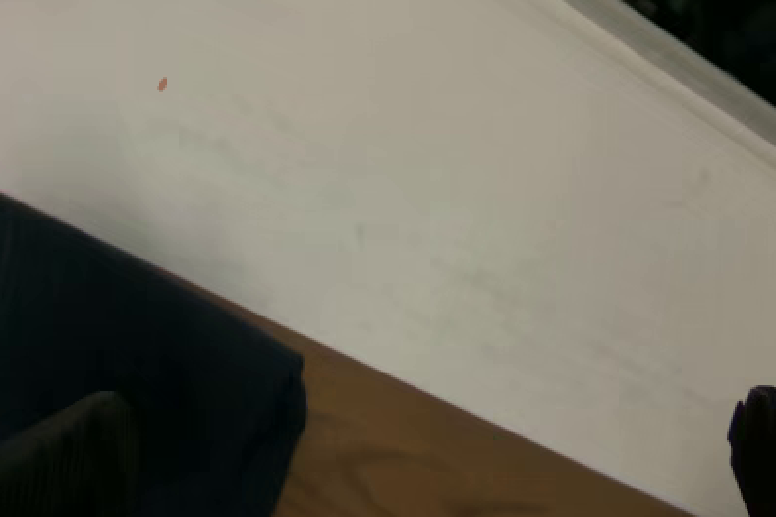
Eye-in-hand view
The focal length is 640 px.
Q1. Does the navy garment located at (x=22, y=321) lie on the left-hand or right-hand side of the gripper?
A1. Left for the navy garment located at (x=22, y=321).

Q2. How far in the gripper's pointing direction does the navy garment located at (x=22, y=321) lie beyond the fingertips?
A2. About 0.26 meters, forward only.

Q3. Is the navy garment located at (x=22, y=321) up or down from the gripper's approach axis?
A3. The gripper should go down.

